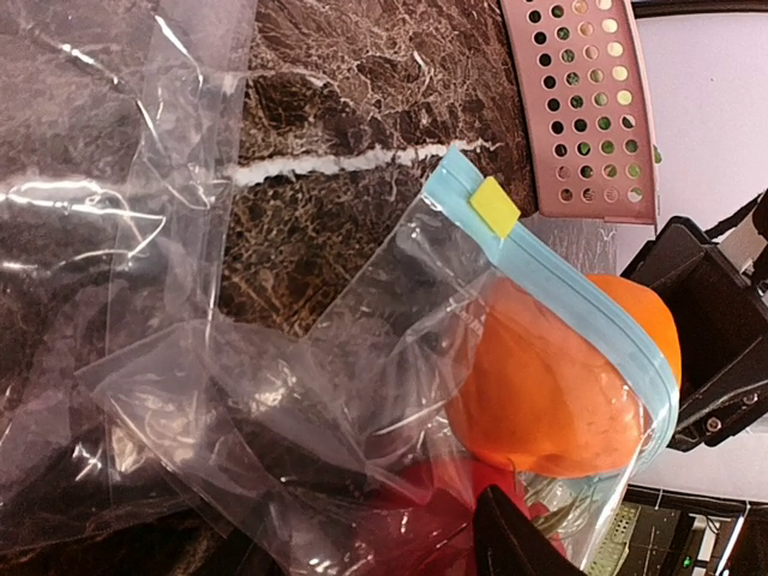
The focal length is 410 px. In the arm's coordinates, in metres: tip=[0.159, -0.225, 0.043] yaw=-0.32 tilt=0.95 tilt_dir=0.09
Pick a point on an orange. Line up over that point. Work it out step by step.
Orange: at (543, 407)
Where the gripper would land: (351, 493)
Offset right in the image ≈ 0.029 m
Offset up in the image ≈ 0.023 m
Image right, in the arm's axes = (cos(yaw), sin(yaw)) = (cos(-0.32), sin(-0.32)) = (0.949, -0.315)
Image up, in the arm's axes = (-sin(yaw), cos(yaw)) = (0.315, 0.949)
Move = offset right × image right + offset up × image up = 0.029 × (0.949, -0.315) + 0.023 × (0.315, 0.949) = (0.035, 0.013) m
Goal = tip + move = (0.159, -0.225) + (0.035, 0.013) = (0.194, -0.212) m
Length of the move = √(0.035² + 0.013²) = 0.037 m
Lined up before moving (within 0.02 m)? 0.037 ≥ 0.02, so no
